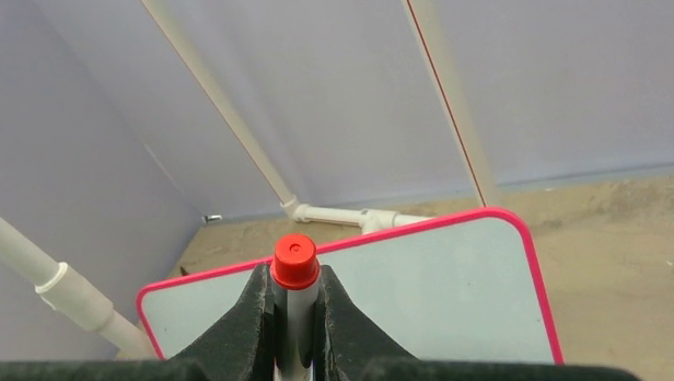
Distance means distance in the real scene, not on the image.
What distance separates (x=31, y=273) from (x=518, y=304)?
1.235 feet

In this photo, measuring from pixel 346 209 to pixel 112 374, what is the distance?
0.774 meters

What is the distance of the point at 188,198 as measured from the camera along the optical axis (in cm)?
104.2

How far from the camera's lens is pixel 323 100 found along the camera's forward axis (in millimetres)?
763

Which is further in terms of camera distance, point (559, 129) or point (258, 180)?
point (258, 180)

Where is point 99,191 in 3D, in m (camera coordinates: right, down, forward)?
(-0.447, 0.001, 0.861)

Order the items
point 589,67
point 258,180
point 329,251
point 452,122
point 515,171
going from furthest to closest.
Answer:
point 258,180
point 515,171
point 589,67
point 452,122
point 329,251

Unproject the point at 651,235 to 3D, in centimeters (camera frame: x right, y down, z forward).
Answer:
(36.0, 5.3, 56.6)

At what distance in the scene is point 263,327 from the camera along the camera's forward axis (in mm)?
96

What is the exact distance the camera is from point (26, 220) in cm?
73.7

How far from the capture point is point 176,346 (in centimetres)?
43.2

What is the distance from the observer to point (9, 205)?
716mm

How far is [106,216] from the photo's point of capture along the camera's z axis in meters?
0.864

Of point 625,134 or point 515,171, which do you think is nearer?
point 625,134

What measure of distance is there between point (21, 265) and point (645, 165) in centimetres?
73.5

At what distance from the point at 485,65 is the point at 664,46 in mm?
191

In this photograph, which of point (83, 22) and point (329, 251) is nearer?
point (329, 251)

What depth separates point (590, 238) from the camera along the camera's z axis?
598 mm

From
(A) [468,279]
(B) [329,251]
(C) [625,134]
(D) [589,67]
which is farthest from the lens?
(C) [625,134]

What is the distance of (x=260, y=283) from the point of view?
0.115 metres

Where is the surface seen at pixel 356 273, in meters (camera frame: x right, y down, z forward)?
(0.014, 0.062, 0.356)

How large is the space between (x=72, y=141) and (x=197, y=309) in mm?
581

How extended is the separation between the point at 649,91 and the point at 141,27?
2.423 ft
